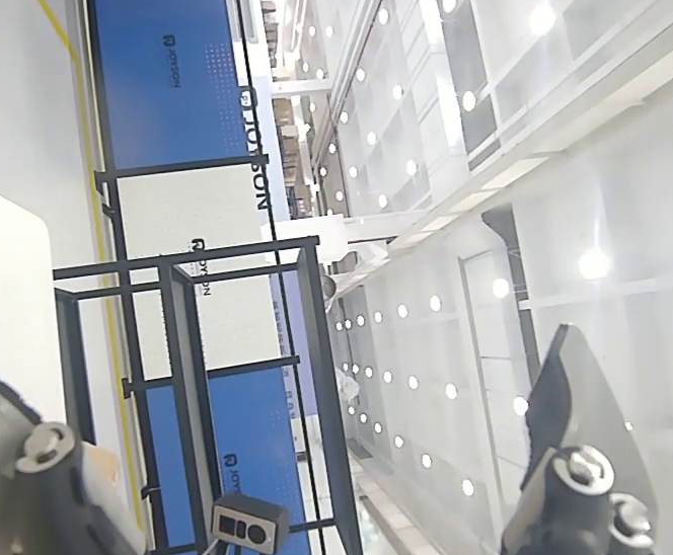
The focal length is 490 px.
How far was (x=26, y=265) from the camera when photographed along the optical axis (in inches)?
26.93

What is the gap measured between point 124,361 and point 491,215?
412.0 centimetres

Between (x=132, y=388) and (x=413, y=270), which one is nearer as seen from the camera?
(x=132, y=388)

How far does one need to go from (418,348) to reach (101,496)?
659.4 cm

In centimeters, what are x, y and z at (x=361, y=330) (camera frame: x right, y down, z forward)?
(33.6, 72.8, 663.2)

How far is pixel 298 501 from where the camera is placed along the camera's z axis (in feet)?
10.074

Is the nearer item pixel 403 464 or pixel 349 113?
pixel 349 113

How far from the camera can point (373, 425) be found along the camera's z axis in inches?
260.26

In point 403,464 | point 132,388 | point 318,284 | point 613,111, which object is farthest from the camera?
point 403,464

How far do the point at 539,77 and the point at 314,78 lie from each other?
7.390 ft

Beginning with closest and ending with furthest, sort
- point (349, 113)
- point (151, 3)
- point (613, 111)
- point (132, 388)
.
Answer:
point (132, 388) → point (151, 3) → point (613, 111) → point (349, 113)

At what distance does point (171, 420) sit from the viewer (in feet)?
9.588

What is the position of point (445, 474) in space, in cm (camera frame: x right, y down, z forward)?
(147.2, 265.4, 641.3)

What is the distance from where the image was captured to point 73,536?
2.59 inches

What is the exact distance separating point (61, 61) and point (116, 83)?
0.495 meters

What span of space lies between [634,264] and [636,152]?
3.081 ft

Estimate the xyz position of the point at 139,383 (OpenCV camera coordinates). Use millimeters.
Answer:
(-1221, 654, 2922)

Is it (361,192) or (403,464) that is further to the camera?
(403,464)

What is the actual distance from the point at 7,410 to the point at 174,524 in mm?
3271

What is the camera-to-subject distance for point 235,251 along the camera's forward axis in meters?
1.106

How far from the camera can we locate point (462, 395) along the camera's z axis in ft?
19.833

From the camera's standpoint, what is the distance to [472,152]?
16.309ft

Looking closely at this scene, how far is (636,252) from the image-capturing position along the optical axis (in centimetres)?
420.3
